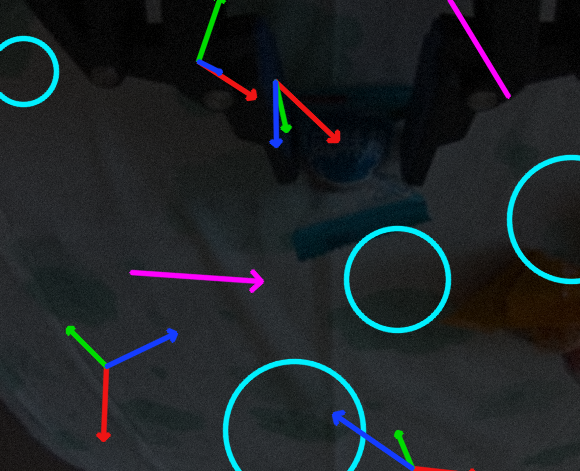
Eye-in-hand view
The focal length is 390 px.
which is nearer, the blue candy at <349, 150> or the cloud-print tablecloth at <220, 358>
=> The blue candy.
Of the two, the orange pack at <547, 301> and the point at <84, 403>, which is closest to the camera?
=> The orange pack at <547, 301>.
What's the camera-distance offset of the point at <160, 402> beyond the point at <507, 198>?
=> ~0.119 m.
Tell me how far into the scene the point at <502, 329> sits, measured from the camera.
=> ~0.130 m.
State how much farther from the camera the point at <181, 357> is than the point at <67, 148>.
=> ~0.067 m.
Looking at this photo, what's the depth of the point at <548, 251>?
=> ~0.136 m.
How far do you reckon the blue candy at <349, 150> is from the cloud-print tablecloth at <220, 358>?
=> ~0.146 m.
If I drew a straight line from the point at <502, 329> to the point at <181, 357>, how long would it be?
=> ~0.169 m.
